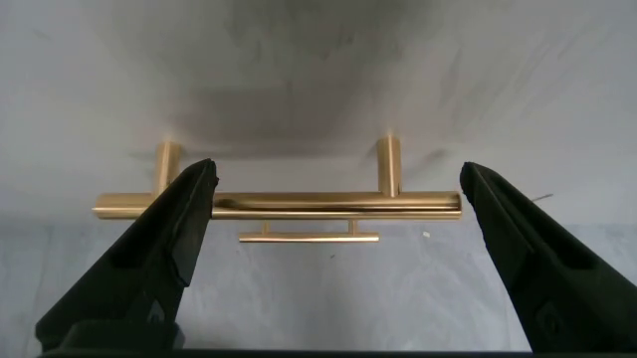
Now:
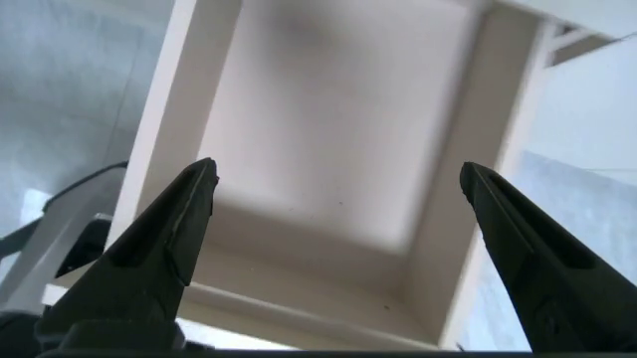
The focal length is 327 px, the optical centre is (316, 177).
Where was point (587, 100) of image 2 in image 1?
out of view
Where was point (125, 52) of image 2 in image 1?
[19, 261]
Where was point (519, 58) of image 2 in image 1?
out of view
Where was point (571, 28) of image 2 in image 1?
out of view
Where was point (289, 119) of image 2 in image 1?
out of view
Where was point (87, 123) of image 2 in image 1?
out of view
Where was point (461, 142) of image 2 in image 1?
out of view
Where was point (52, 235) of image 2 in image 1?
out of view
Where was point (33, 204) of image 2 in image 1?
out of view
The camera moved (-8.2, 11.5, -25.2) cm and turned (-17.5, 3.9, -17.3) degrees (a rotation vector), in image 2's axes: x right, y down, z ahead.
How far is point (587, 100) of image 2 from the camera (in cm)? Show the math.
Match in image 1: out of view, so can't triangulate
Estimated depth ≈ 40.3 cm
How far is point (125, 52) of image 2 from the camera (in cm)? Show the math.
Match in image 1: (19, 261)
Lens distortion: small
With the camera's turn undone = (19, 261) rotated by (17.5, -3.9, 17.3) degrees = (-25, 61)
Shift in x = -25 − 125 = -150 px
Pixels from centre = -25 − 316 = -341 px
Depth = (focal length × move right − pixels from centre × move ahead) / shift = (327 × (-8.2) − (-341) × (-25.2)) / (-150) = (-2681.4 − 8593.2) / (-150) = -11274.6 / (-150) = 75.2 cm
